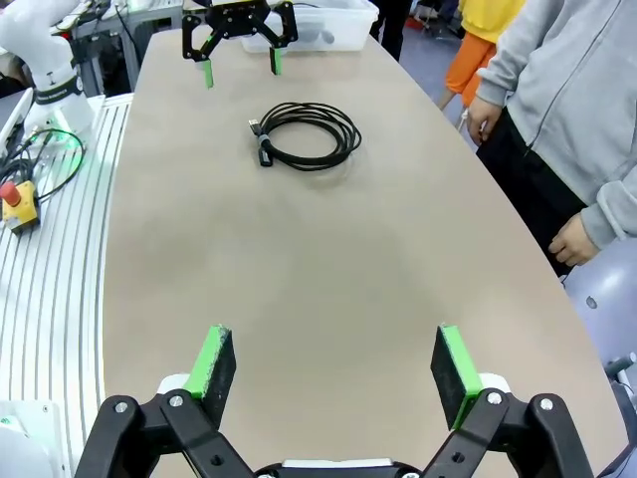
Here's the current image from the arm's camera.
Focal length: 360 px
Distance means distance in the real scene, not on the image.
So how far is the spot at pixel [568, 400] from the spot at pixel [130, 127]? About 77.7 cm.
If I'm looking through this camera, how far away is the spot at pixel [130, 127]? Approximately 53.6 cm.
Along the viewing direction, how far away is the spot at pixel [156, 159]? Estimated at 49.3 cm.
Please tell me whether the spot at pixel [48, 94] or the spot at pixel [568, 400] is farther from the camera. The farther one is the spot at pixel [48, 94].
Of the spot at pixel [92, 417] and the spot at pixel [558, 199], which sits deeper in the scene? The spot at pixel [558, 199] is further away.
In the actual world, the spot at pixel [292, 183] is how far from the spot at pixel [92, 417]? Approximately 44.8 cm.
